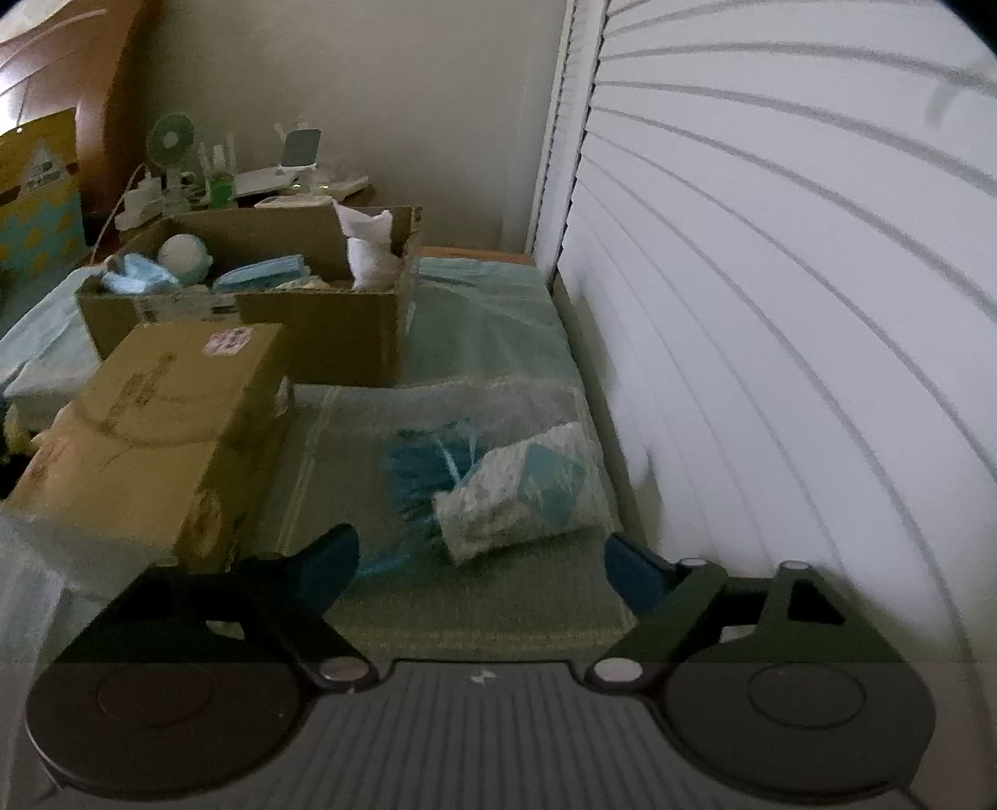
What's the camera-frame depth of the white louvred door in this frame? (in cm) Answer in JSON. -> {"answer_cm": 12.7}
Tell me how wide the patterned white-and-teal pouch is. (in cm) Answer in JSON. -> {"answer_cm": 4.1}
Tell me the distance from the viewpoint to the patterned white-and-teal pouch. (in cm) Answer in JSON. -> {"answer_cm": 17.9}
